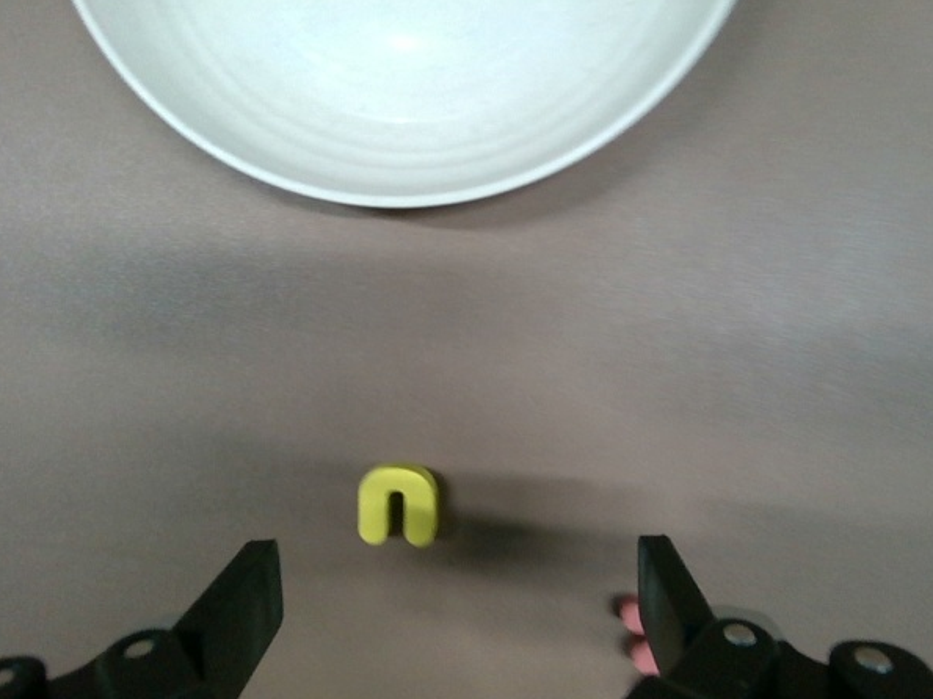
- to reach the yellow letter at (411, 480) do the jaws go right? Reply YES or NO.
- NO.
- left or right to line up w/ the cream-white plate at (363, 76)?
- Hmm, left.
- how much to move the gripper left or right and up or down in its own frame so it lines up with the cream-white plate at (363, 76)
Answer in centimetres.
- Shift 3.1 centimetres to the left and 13.3 centimetres up.
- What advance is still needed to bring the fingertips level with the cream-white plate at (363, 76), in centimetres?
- 3.9 centimetres ahead.
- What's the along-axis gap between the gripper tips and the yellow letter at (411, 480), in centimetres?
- Still 2.7 centimetres.
